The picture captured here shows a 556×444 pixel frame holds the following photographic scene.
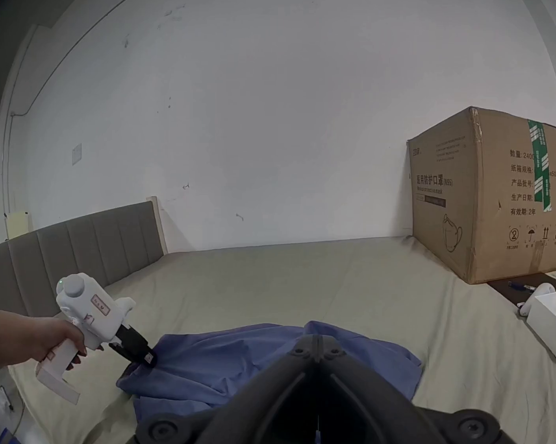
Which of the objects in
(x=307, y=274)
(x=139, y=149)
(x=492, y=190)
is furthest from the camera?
(x=139, y=149)

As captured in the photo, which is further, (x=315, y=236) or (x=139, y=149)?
(x=139, y=149)

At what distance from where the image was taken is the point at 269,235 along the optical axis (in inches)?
48.61

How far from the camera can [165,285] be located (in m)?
0.800

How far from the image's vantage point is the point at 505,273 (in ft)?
1.336

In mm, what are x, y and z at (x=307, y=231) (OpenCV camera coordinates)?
(154, 52, 1178)

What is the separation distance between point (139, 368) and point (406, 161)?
1269 millimetres

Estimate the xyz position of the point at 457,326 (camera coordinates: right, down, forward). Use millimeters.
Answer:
(350, 203, 309)

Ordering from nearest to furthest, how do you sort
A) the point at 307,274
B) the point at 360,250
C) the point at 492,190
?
the point at 492,190 < the point at 307,274 < the point at 360,250

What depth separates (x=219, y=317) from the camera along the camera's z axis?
1.720 feet

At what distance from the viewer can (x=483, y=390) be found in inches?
6.13

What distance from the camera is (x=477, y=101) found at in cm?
78.9

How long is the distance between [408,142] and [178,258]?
138.4 cm

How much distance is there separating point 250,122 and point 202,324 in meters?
1.020

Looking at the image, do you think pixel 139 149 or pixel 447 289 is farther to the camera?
pixel 139 149

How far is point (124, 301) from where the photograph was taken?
33.8 centimetres

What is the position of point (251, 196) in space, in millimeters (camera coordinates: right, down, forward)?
(-144, -142, 1221)

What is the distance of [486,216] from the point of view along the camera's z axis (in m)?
0.410

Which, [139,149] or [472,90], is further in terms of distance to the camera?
[139,149]

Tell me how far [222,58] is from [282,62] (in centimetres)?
38.3

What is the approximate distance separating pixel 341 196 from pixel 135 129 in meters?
1.497

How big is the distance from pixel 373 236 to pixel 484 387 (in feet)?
3.188

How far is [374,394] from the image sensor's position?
0.053 meters
